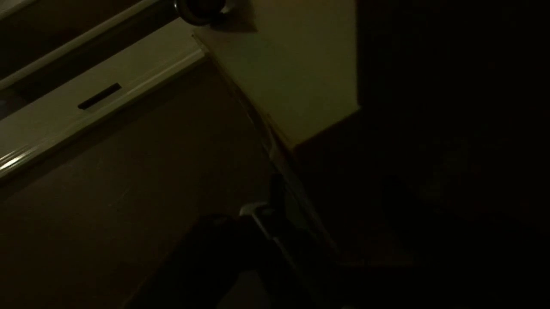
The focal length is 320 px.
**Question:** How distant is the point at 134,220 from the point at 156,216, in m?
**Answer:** 0.043 m

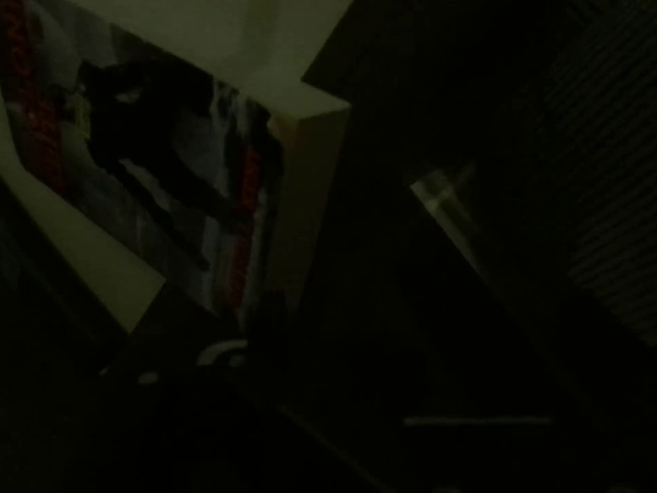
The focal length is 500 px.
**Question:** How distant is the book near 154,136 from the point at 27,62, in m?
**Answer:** 0.086 m

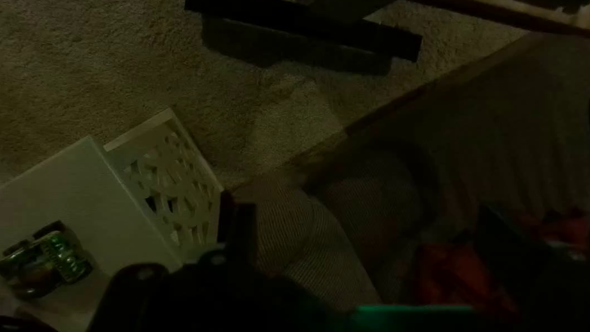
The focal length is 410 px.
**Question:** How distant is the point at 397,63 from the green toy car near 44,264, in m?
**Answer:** 1.021 m

